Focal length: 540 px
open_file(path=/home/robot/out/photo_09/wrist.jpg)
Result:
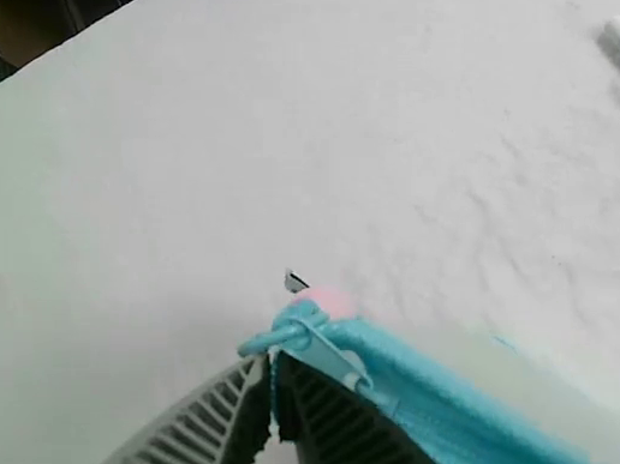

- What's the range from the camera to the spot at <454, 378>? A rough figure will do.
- I'd estimate 293 mm.
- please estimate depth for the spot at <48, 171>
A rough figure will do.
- Approximately 376 mm.
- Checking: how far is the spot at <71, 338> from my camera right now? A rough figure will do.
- About 349 mm.
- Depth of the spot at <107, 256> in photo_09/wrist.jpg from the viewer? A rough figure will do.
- Estimated at 354 mm.
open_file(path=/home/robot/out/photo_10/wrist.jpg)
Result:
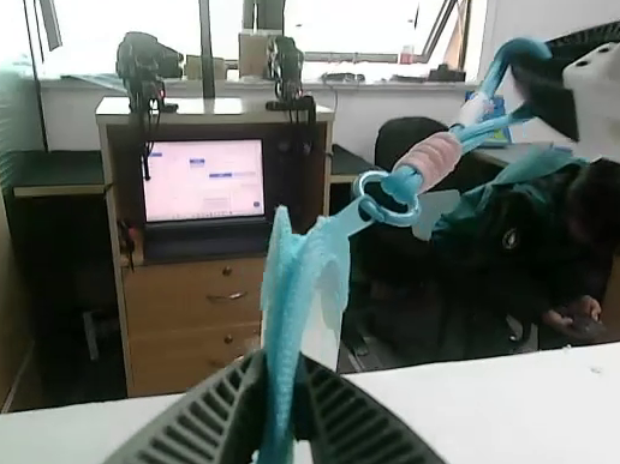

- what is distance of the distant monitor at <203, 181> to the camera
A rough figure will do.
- 1496 mm from the camera.
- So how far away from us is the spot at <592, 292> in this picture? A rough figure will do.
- Around 1568 mm.
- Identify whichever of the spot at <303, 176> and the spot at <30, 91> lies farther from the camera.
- The spot at <30, 91> is more distant.
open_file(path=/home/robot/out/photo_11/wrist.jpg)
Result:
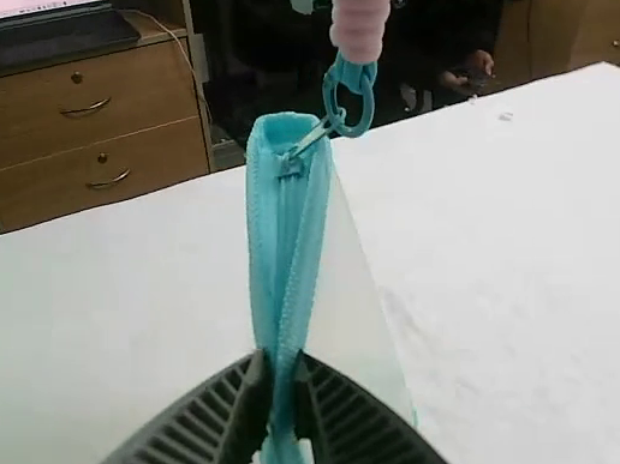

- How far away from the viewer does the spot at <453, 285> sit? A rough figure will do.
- Roughly 412 mm from the viewpoint.
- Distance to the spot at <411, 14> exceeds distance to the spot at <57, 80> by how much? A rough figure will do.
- My estimate is 356 mm.
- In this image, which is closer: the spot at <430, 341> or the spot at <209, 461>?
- It's the spot at <209, 461>.
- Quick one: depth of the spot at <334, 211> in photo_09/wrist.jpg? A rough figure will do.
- Looks like 325 mm.
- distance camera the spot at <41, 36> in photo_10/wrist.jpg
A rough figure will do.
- The depth is 2136 mm.
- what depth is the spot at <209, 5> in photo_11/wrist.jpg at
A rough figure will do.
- It's 1946 mm away.
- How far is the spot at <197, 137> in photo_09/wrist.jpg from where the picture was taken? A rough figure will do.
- Looks like 355 mm.
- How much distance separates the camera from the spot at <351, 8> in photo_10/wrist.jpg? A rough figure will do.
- 2512 mm or so.
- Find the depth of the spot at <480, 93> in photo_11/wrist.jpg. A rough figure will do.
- 1496 mm from the camera.
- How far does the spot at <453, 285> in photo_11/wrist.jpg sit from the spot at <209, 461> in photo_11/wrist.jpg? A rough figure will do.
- Estimated: 345 mm.
